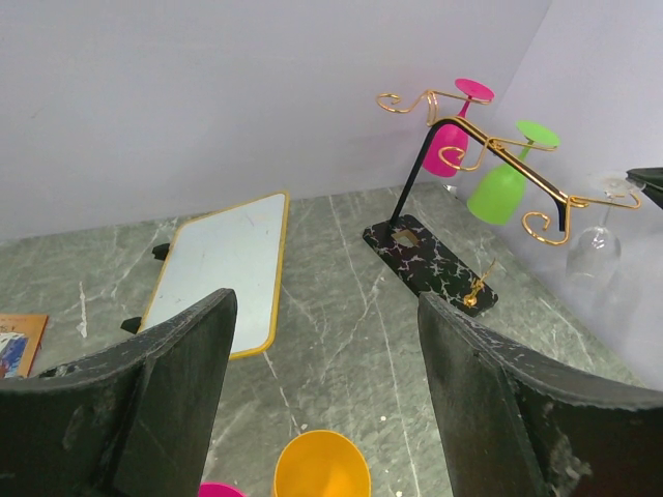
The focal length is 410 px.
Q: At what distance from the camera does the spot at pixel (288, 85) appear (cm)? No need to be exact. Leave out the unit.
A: 67
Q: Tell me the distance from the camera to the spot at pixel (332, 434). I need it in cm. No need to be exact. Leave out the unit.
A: 37
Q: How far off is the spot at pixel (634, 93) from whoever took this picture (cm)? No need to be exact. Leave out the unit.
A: 68
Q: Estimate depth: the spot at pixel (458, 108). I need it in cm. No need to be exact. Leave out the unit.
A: 88
